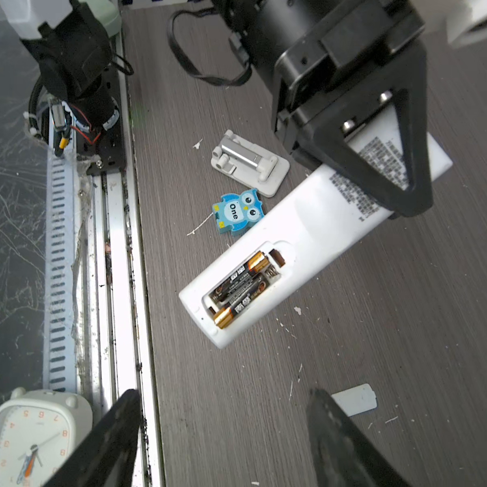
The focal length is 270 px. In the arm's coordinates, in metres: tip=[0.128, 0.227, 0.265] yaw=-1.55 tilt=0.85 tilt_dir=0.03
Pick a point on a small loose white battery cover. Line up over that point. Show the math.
Small loose white battery cover: at (355, 400)
Where the gripper would land: (226, 374)
Gap right in the picture ~ 0.153 m
Gap up in the picture ~ -0.028 m
Picture right, in the arm's axes = (cos(yaw), sin(yaw)) = (cos(-1.55), sin(-1.55)) = (0.021, -1.000)
Picture up, in the arm's axes = (-sin(yaw), cos(yaw)) = (1.000, 0.021)
Move = gap right * picture right + gap up * picture up = 0.153 * (0.021, -1.000) + (-0.028) * (1.000, 0.021) = (-0.025, -0.154) m
New position = tip + move = (0.128, 0.227) + (-0.025, -0.154) = (0.103, 0.073) m
Distance to move = sqrt((-0.025)**2 + (-0.154)**2) = 0.156 m
Lined up before the move (within 0.02 m)? 0.156 >= 0.02, so no
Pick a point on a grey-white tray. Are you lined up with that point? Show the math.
Grey-white tray: at (250, 167)
Where the gripper would land: (226, 374)
Gap right in the picture ~ 0.039 m
Gap up in the picture ~ 0.267 m
Picture right, in the arm's axes = (cos(yaw), sin(yaw)) = (cos(-1.55), sin(-1.55)) = (0.021, -1.000)
Picture up, in the arm's axes = (-sin(yaw), cos(yaw)) = (1.000, 0.021)
Move = gap right * picture right + gap up * picture up = 0.039 * (0.021, -1.000) + 0.267 * (1.000, 0.021) = (0.268, -0.033) m
New position = tip + move = (0.128, 0.227) + (0.268, -0.033) = (0.396, 0.194) m
Distance to move = sqrt(0.268**2 + (-0.033)**2) = 0.270 m
Lined up (within 0.02 m)? 0.270 >= 0.02, so no
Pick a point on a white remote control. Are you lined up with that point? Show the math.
White remote control: at (309, 236)
Where the gripper would land: (226, 374)
Gap right in the picture ~ 0.054 m
Gap up in the picture ~ 0.080 m
Picture right, in the arm's axes = (cos(yaw), sin(yaw)) = (cos(-1.55), sin(-1.55)) = (0.021, -1.000)
Picture up, in the arm's axes = (-sin(yaw), cos(yaw)) = (1.000, 0.021)
Move = gap right * picture right + gap up * picture up = 0.054 * (0.021, -1.000) + 0.080 * (1.000, 0.021) = (0.081, -0.052) m
New position = tip + move = (0.128, 0.227) + (0.081, -0.052) = (0.209, 0.175) m
Distance to move = sqrt(0.081**2 + (-0.052)**2) = 0.096 m
Lined up (within 0.02 m)? 0.096 >= 0.02, so no
